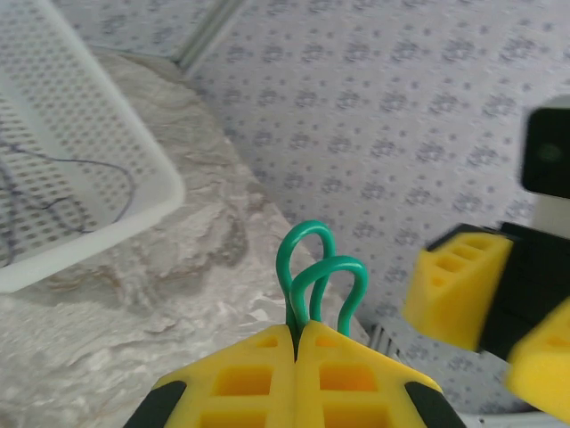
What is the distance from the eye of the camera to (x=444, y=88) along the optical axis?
0.607 meters

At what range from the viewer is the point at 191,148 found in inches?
24.22

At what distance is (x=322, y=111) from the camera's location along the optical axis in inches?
27.64

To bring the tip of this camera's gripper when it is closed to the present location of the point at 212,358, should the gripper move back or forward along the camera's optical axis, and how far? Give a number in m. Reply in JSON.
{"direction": "back", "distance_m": 0.021}

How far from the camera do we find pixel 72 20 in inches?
20.71

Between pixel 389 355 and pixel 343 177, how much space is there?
0.386 meters

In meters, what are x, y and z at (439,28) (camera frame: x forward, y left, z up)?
(0.585, -0.254, 0.314)

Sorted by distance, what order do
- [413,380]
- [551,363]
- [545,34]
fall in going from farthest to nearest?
[545,34] → [551,363] → [413,380]

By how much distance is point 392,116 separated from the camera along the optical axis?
25.73 inches

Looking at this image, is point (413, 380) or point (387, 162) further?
point (387, 162)

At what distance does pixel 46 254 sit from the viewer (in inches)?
9.56

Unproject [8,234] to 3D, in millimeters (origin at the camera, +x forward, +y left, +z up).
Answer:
(323, 262, -18)

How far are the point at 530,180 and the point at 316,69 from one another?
0.587 meters

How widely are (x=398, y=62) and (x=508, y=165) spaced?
0.264 meters

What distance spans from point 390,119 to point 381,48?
12.8 cm

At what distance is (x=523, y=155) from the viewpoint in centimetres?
16.4

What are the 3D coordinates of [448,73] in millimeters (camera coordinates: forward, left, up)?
(599, -275, 243)

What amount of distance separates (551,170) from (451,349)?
2.222ft

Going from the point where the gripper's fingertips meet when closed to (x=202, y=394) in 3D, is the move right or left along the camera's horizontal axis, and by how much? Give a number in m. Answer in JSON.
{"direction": "left", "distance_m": 0.016}

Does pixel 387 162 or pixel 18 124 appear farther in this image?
pixel 387 162

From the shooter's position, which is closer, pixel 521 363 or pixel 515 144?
pixel 521 363

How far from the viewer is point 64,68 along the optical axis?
0.385 meters

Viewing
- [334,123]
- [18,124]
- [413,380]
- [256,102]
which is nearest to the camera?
[413,380]

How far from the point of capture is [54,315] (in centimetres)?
32.1

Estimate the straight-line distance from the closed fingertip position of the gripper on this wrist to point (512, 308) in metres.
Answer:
0.137

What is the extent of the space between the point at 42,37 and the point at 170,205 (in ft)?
0.795

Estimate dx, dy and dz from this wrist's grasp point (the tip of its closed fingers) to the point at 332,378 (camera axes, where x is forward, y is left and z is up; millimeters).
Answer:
(-21, -8, 1)
